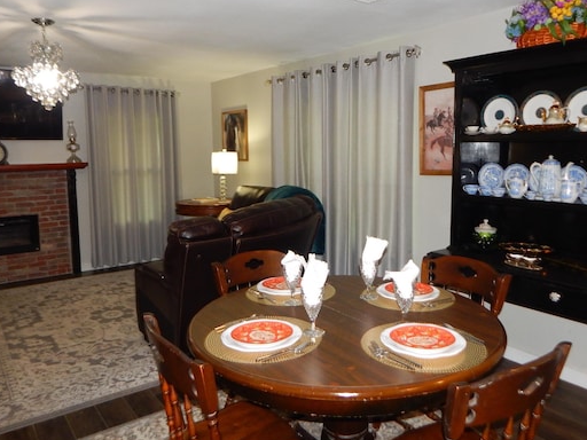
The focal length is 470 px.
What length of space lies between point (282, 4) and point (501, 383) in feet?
8.38

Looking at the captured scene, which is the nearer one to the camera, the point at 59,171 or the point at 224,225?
the point at 224,225

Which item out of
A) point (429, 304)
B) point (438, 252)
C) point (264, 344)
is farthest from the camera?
point (438, 252)

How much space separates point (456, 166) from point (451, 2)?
1016mm

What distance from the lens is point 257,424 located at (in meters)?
1.70

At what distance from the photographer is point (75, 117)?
5647 mm

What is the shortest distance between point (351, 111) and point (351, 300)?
2511 millimetres

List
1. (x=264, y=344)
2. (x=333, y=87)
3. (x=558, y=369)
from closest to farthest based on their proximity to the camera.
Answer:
(x=558, y=369) → (x=264, y=344) → (x=333, y=87)

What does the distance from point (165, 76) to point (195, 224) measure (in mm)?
3657

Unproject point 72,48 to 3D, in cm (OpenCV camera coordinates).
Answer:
(-193, -150, 417)

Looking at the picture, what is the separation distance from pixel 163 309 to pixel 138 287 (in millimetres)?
478

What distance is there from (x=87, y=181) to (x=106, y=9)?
3.09 m

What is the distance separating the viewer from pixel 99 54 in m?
4.44

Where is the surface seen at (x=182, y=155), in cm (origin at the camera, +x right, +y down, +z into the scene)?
(-150, -89, 650)

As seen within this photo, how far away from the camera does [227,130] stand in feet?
20.4

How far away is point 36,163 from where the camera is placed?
5485 millimetres

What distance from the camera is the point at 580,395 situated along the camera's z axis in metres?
2.68

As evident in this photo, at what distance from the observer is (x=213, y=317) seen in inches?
72.9

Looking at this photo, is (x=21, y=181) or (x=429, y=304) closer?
(x=429, y=304)

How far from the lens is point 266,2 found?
2.89 m

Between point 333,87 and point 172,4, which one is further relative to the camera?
point 333,87

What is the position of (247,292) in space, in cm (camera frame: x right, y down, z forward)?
(-21, 32, 214)

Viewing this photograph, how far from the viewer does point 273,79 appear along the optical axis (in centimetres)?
504
